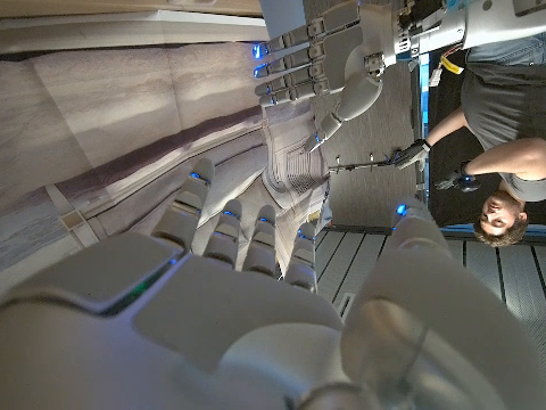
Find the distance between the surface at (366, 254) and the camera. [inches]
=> 81
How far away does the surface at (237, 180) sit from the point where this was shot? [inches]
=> 33
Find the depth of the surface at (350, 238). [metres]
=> 2.30
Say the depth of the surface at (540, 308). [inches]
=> 50
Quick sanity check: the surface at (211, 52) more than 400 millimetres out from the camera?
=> yes
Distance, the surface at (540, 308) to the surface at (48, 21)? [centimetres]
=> 221
